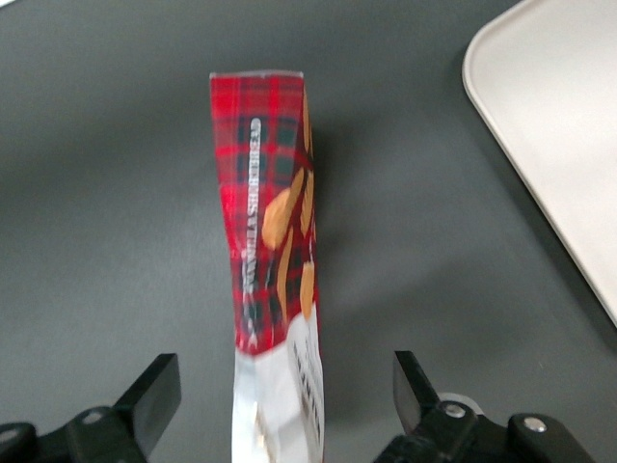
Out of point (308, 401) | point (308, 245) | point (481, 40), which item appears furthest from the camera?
point (481, 40)

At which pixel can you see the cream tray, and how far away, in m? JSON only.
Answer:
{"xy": [559, 126], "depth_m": 0.261}

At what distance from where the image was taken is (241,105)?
149 mm

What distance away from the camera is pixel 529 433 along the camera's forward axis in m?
0.09

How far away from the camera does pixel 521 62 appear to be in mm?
259

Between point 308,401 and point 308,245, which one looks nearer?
point 308,401

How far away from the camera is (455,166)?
10.35 inches

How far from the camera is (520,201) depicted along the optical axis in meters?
0.26

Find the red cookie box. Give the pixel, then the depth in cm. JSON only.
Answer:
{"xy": [275, 242], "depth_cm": 15.5}

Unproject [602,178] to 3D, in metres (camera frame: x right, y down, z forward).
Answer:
(0.205, -0.041, 0.262)

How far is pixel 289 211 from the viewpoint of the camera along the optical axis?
163 mm

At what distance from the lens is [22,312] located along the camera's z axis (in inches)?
10.29

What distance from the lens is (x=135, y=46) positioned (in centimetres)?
25.8

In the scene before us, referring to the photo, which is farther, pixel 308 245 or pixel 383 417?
pixel 383 417

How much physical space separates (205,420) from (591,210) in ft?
1.02

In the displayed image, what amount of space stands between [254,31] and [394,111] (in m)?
0.11

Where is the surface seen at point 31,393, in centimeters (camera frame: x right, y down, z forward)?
(-19.8, 11.0, 26.3)

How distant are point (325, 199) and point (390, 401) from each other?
15.2cm

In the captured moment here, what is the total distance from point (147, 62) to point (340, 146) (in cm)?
14.6
